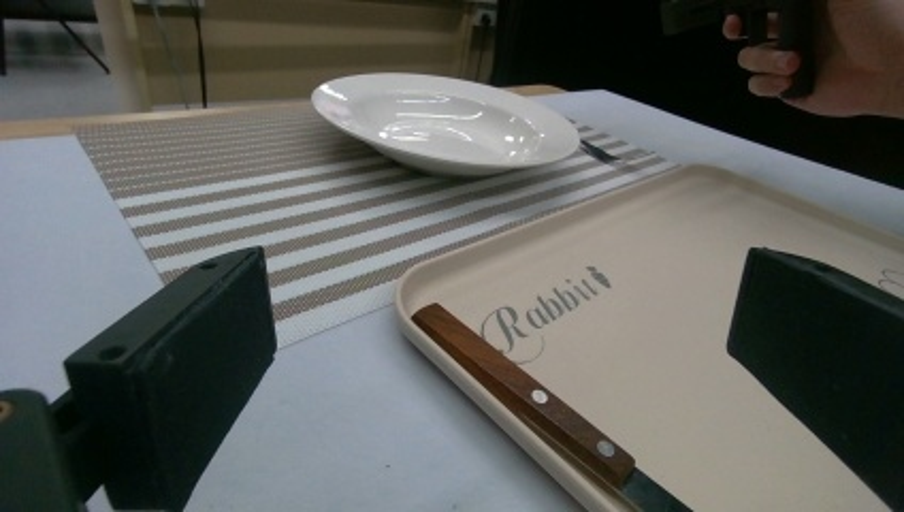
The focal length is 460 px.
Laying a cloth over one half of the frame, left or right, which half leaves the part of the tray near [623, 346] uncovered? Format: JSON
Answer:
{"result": "left"}
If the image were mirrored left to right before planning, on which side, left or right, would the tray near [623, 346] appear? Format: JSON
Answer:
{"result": "left"}
